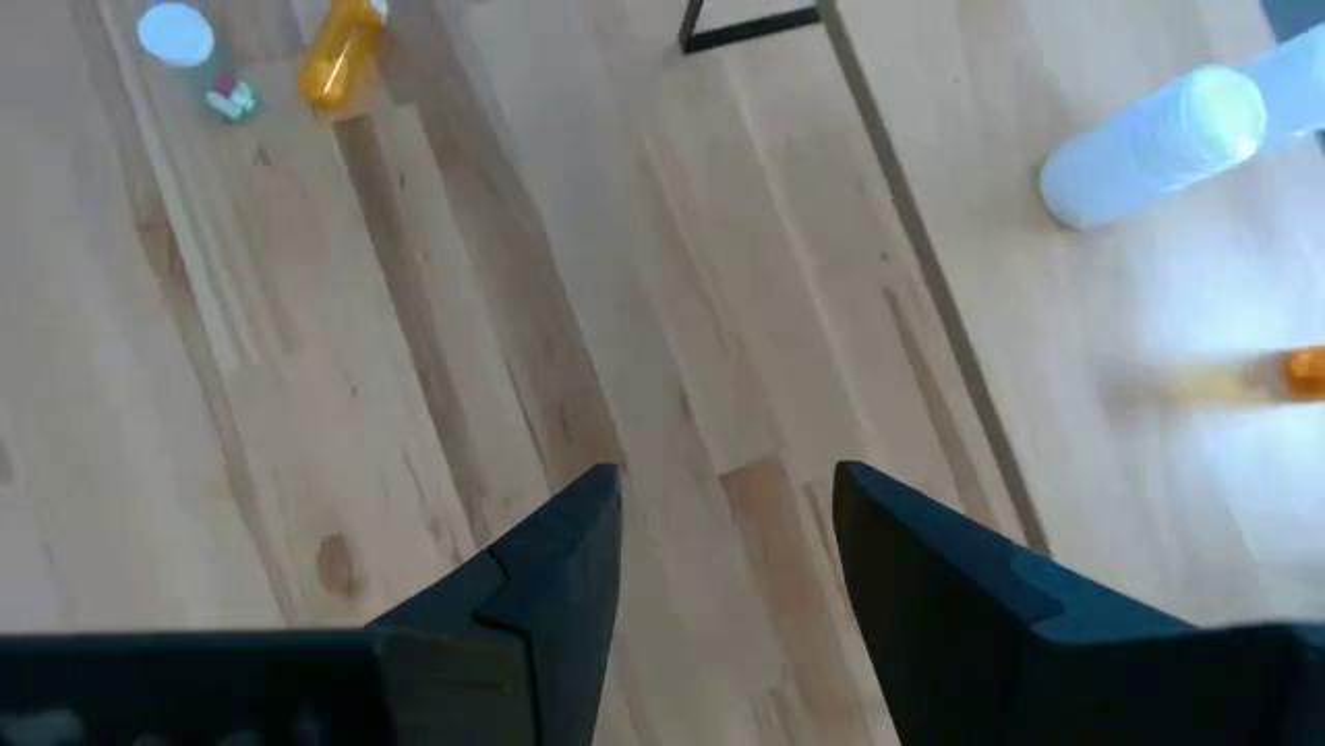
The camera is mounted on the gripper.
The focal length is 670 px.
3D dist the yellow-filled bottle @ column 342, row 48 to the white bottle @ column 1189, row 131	37.0 centimeters.
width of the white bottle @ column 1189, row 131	3.2 centimeters.
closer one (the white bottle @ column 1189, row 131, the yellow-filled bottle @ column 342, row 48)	The white bottle.
